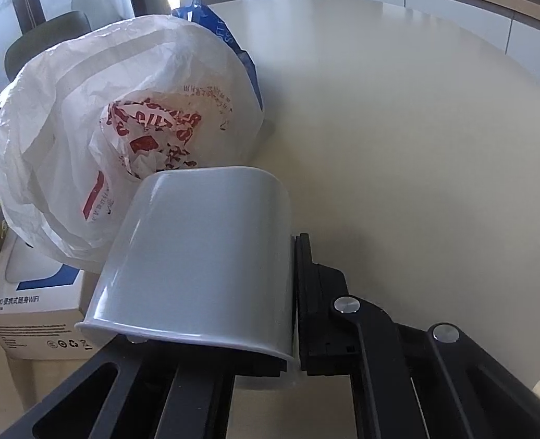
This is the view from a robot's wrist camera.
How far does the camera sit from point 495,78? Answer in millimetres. 246 millimetres from the camera.
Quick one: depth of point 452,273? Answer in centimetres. Maybe 13.4 centimetres.
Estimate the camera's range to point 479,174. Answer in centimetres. That's 17.1 centimetres.
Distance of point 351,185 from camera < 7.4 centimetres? no
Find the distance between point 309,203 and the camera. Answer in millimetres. 177 millimetres from the camera.
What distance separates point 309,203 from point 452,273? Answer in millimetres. approx 85 millimetres
